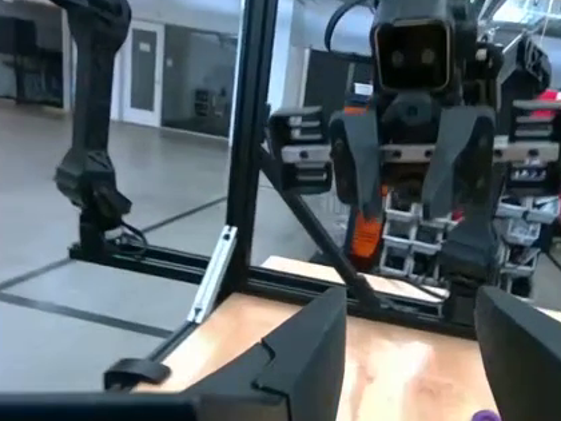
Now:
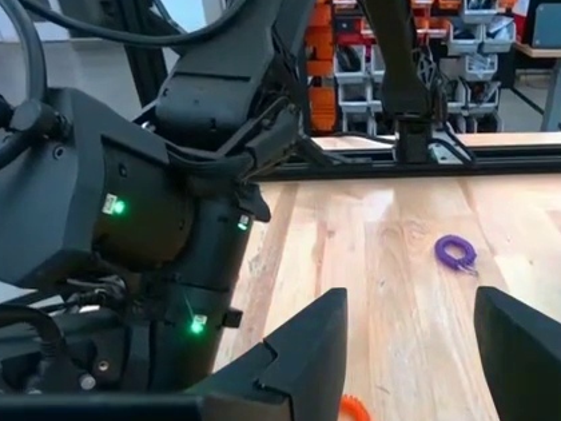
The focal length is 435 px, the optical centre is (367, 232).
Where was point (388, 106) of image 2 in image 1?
[444, 266]
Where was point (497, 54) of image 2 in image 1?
[540, 224]
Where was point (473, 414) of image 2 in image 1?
out of view
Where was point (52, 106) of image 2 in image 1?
moved
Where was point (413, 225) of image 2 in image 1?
[451, 389]
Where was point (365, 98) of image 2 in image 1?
[408, 236]
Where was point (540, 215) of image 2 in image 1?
out of view
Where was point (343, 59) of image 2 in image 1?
[396, 198]
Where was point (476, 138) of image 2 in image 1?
hidden
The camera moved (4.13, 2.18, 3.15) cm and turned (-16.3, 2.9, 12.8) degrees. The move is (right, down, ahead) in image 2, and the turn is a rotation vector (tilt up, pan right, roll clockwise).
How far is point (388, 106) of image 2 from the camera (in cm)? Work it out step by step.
Same point in image 1: (444, 266)
Lens distortion: small
With the camera's turn undone = (444, 266) rotated by (16.3, -2.9, -12.8) degrees = (415, 126)
Shift in x = 415 - 388 = 27 px
Pixels from centre = 415 - 367 = 48 px
Depth = (focal length · move right - pixels from centre · move ahead) / shift = (435 · 4.13 - 48 · 3.15) / 27 = (1796.55 - 151.2) / 27 = 1645.35 / 27 = 60.9 cm
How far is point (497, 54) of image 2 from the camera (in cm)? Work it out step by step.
Same point in image 1: (540, 224)
Lens distortion: small
With the camera's turn undone = (540, 224) rotated by (16.3, -2.9, -12.8) degrees = (504, 60)
Shift in x = 504 - 497 = 7 px, too small to triangulate
Depth ≈ 204.2 cm
